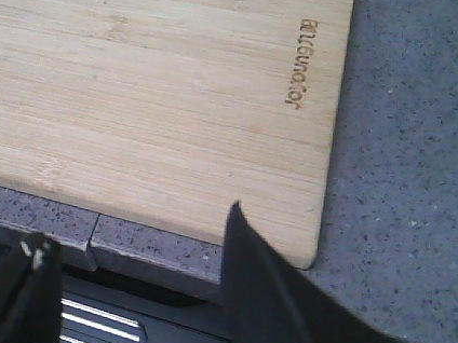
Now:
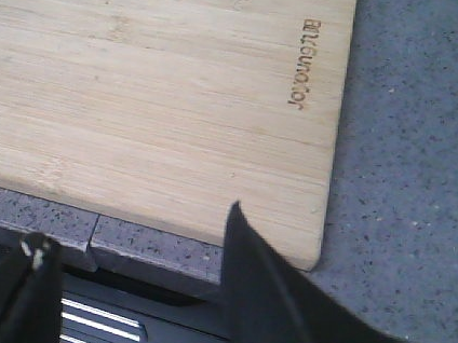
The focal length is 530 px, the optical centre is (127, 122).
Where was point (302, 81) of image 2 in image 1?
[300, 81]
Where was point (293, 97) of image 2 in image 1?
[290, 97]
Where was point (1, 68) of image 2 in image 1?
[0, 68]
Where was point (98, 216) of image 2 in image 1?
[98, 215]
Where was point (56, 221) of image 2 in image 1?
[56, 221]
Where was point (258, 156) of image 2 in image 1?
[257, 156]
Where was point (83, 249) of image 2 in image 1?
[83, 249]
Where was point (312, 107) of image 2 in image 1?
[309, 106]
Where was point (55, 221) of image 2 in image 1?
[55, 221]
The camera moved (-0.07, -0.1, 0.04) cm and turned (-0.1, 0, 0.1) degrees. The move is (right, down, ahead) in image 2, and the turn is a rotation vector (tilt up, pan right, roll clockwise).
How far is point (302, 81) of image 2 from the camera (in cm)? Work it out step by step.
Same point in image 1: (300, 81)
Lens distortion: small
With the camera's turn undone = (300, 81) rotated by (0.1, 0, -0.1) degrees = (300, 80)
Shift in x = 300 - 302 = -2 px, too small to triangulate
Estimated depth ~ 31.1 cm
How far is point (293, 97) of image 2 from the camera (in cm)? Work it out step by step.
Same point in image 1: (290, 97)
Lens distortion: small
With the camera's turn undone = (290, 97) rotated by (0.1, 0, -0.1) degrees = (290, 96)
Shift in x = 290 - 293 = -3 px, too small to triangulate
Estimated depth ~ 30.5 cm
